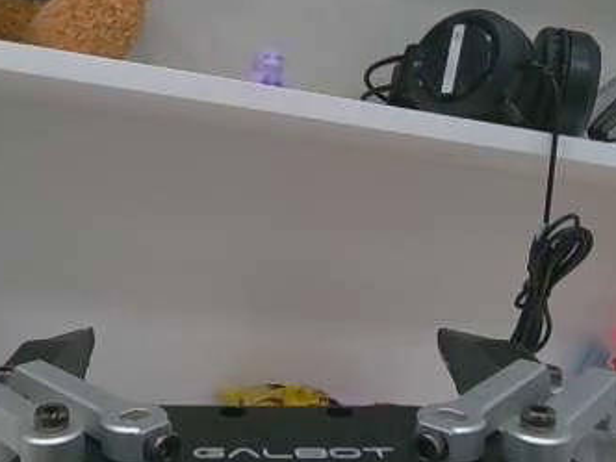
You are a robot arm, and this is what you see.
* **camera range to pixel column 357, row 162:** 778 mm
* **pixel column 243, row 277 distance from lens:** 748 mm
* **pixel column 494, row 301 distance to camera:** 853 mm
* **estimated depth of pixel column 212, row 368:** 745 mm
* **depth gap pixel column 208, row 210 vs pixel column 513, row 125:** 146 mm
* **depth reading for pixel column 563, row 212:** 874 mm
